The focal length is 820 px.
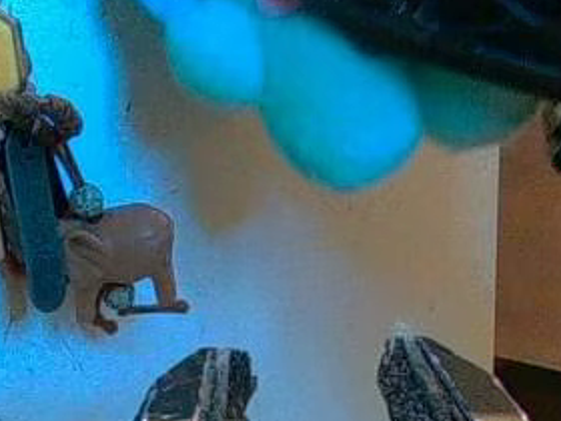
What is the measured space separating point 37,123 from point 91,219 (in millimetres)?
23

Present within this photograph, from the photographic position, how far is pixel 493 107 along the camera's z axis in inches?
6.50

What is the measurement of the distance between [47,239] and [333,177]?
0.059 metres

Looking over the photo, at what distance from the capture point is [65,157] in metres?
0.153

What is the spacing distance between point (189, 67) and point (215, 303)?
0.074 metres

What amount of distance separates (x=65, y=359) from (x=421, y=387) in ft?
0.342

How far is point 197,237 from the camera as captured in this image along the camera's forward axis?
20.5 cm

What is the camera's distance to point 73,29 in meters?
0.165

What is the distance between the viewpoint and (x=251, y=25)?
0.161 m

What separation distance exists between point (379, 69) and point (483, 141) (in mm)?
29

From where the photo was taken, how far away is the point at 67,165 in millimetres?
154

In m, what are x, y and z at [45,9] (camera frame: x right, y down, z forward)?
(-0.046, -0.039, 0.159)

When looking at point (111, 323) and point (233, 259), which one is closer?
point (111, 323)

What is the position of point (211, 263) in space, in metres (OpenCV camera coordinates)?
(-0.018, 0.014, 0.211)

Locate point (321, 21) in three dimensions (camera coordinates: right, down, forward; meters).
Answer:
(0.007, -0.035, 0.156)

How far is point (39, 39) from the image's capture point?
0.521ft

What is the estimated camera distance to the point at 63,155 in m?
0.153

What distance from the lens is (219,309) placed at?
21.7cm
